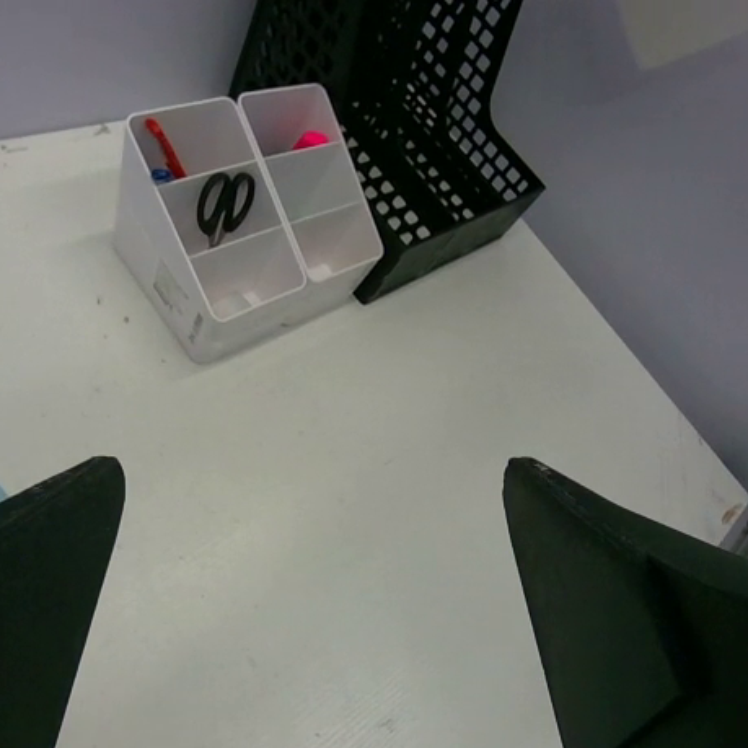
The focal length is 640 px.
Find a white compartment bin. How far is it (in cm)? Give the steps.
Pixel: (305, 245)
Edge pixels: (121, 256), (354, 172)
Apparent size = sqrt((354 - 121)^2 + (256 - 172)^2) = 248 px
Actual size ≈ 21.8 cm
Depth = focal length * actual size / apparent size = 640 * 21.8 / 248 = 56.3 cm
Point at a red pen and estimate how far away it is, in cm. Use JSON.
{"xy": [154, 126], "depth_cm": 45.9}
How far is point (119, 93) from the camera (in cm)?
59.2
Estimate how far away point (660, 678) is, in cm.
7.8
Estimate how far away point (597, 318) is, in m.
0.786
